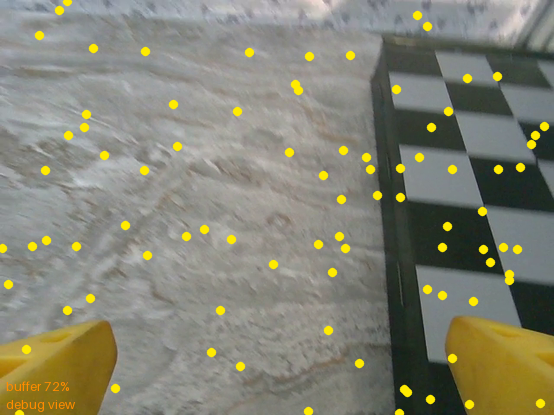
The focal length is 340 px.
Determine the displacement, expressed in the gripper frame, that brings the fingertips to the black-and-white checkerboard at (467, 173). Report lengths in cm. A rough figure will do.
10 cm right, 1 cm up and 11 cm forward.
